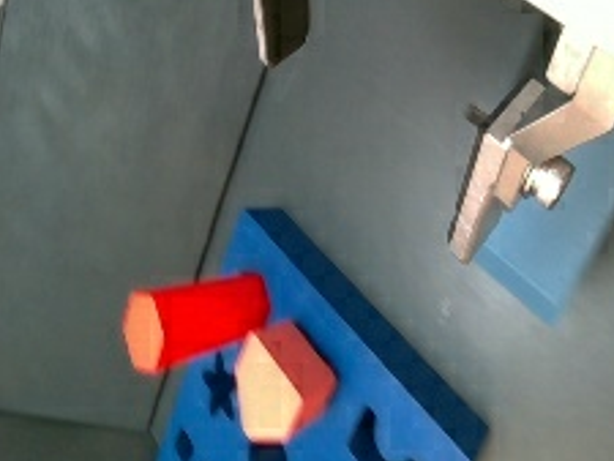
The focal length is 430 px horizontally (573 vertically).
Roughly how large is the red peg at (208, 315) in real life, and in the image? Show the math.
Physical size: about 10.6 cm
Edges: (125, 337), (268, 301)
Size in the image = sqrt((268 - 125)^2 + (337 - 301)^2) = 147 px
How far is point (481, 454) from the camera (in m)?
0.31
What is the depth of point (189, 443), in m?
0.43
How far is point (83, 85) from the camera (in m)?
0.38
